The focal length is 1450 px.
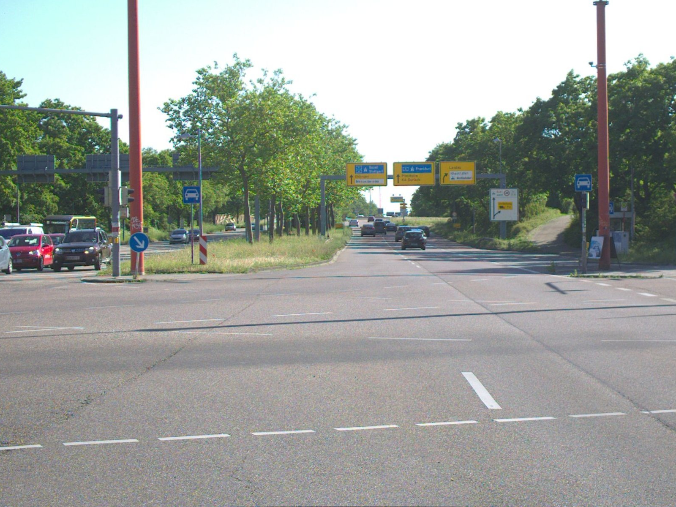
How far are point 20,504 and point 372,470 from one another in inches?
95.7

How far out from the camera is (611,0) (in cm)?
5451

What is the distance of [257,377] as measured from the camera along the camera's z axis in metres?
15.1

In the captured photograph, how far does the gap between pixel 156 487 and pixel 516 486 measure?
2213mm

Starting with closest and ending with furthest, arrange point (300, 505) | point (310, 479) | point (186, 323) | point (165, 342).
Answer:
1. point (300, 505)
2. point (310, 479)
3. point (165, 342)
4. point (186, 323)

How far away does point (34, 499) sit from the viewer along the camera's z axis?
28.2 ft

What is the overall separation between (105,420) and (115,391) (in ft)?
6.28

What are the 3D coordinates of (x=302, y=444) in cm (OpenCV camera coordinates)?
(-26, 140, 1064)

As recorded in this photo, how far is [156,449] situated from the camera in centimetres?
1043

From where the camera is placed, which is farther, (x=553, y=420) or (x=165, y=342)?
(x=165, y=342)

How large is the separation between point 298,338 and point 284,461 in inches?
409

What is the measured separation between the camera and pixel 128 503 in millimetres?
8328

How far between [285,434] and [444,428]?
4.21ft

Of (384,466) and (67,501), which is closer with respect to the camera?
(67,501)

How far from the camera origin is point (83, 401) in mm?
13054

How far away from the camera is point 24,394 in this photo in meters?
13.5

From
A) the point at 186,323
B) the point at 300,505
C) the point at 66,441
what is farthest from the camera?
the point at 186,323

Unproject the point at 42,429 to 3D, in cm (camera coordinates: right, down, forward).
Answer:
(-235, 139, 1151)

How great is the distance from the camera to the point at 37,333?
69.6ft

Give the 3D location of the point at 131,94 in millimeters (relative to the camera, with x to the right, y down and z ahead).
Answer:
(-6858, -5266, 48148)

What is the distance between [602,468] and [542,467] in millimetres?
395

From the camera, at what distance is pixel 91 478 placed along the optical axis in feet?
30.2

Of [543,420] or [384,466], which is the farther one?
[543,420]
